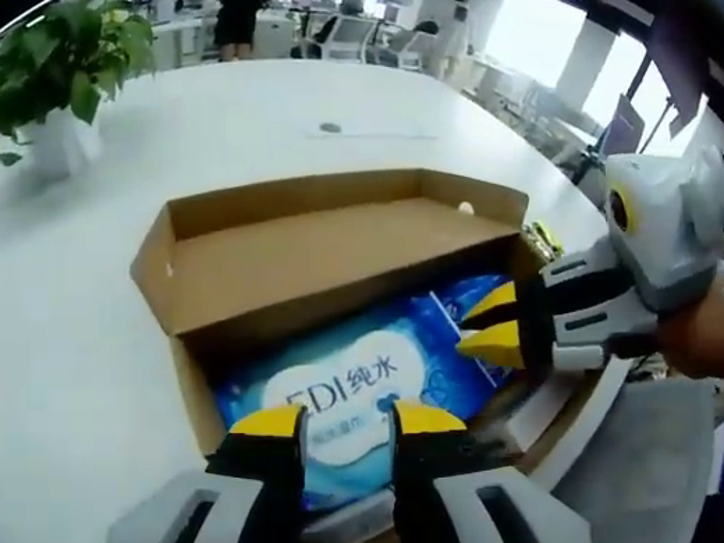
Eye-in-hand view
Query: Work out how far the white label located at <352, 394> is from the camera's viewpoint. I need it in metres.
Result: About 0.174 metres from the camera.
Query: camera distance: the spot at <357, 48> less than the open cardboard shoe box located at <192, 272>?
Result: no
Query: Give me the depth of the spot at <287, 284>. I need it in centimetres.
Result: I'd estimate 16.7 centimetres.
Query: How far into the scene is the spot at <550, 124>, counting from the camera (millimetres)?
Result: The camera is 1885 millimetres from the spot at <550, 124>.
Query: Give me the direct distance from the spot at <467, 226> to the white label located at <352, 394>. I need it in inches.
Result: About 7.1 inches, straight-line.
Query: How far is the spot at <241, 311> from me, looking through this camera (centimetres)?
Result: I'd say 14.1 centimetres.
